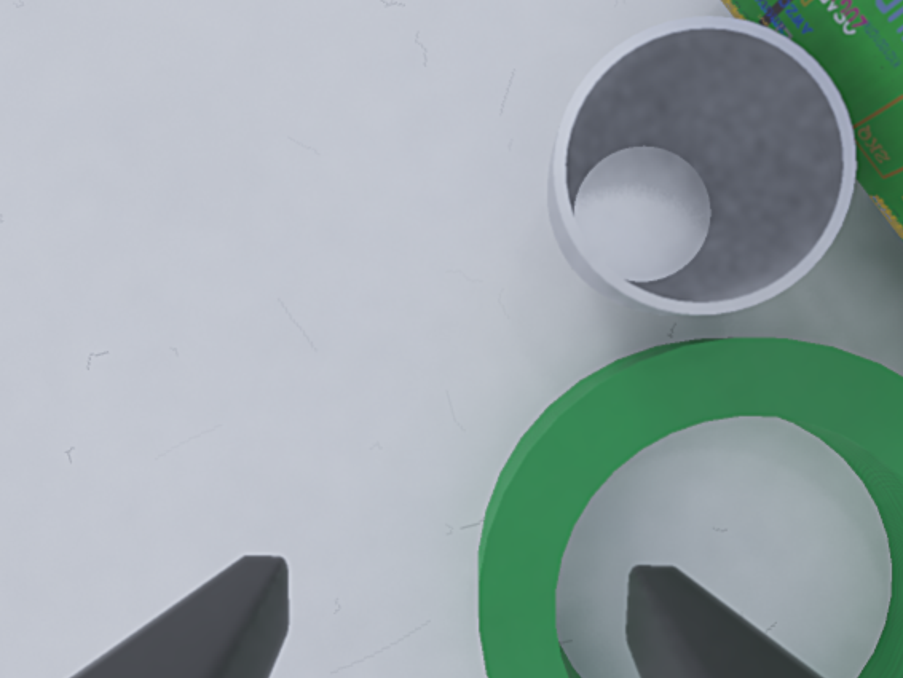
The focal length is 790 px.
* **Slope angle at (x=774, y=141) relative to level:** 83°
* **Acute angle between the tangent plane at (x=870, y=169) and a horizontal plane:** 85°
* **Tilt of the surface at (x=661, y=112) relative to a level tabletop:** 75°
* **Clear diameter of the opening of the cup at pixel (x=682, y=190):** 43 millimeters
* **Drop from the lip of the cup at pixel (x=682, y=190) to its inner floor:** 46 millimeters
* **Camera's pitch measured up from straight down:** 2°
